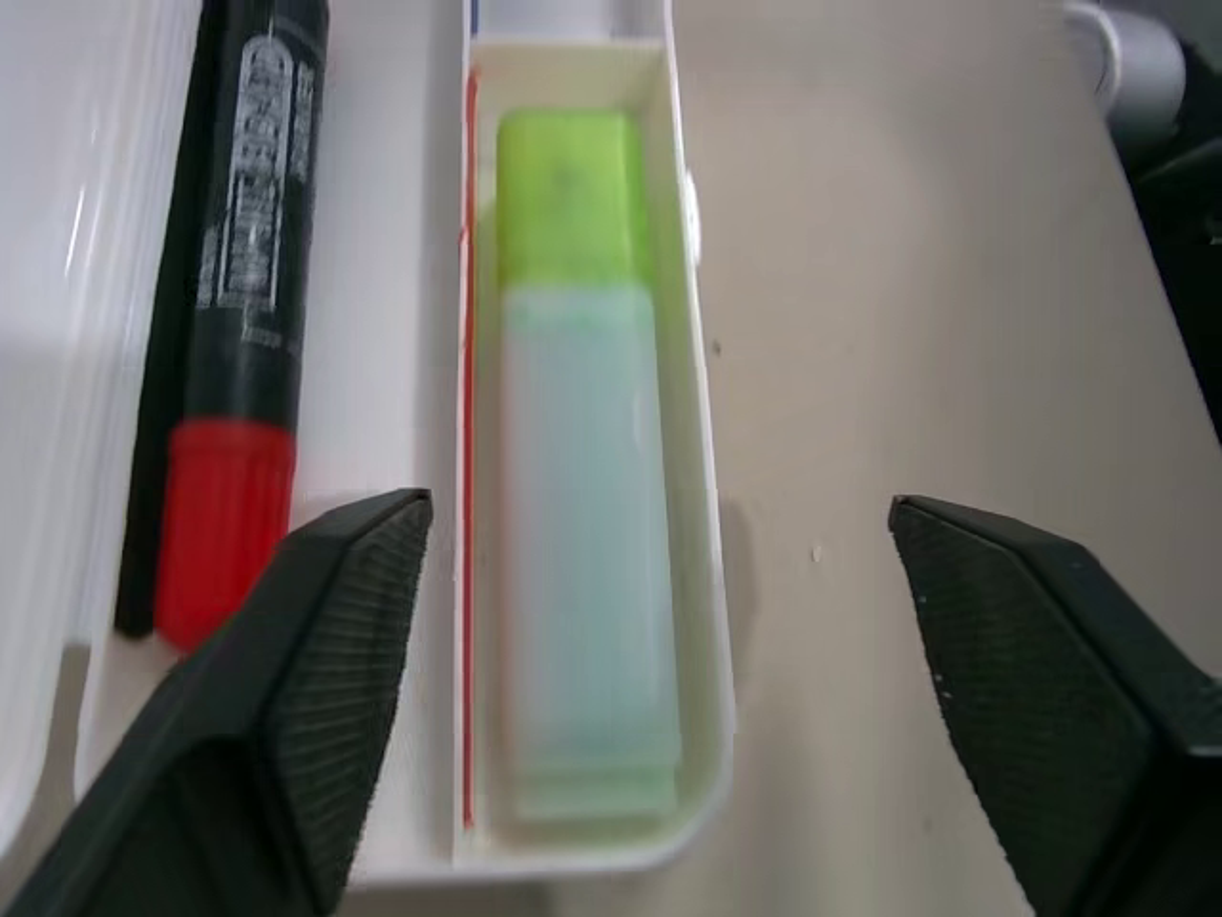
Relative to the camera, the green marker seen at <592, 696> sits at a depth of 108 millimeters.
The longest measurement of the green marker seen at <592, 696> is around 117 millimeters.
